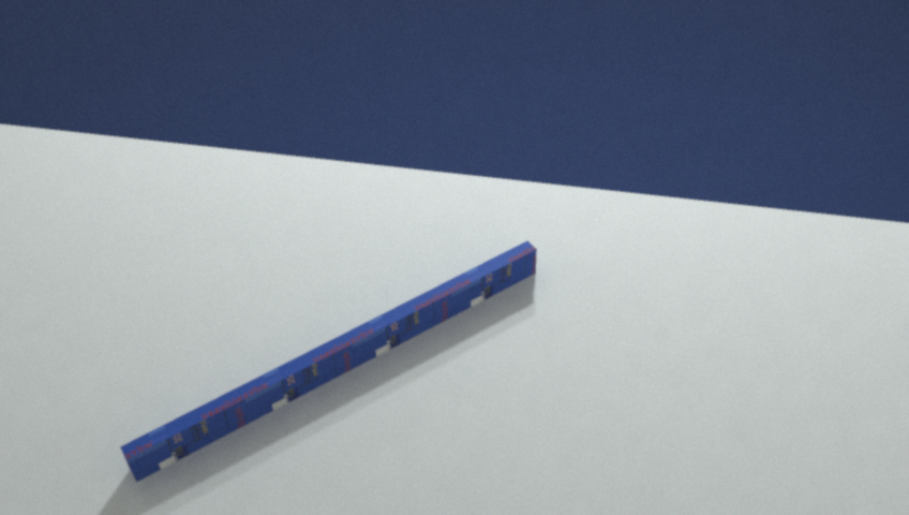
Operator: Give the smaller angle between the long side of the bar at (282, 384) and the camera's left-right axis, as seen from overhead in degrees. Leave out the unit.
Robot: 34
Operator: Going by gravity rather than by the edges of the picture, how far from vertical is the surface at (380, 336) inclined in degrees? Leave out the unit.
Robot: 1
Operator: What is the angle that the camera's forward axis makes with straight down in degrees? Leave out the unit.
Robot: 45
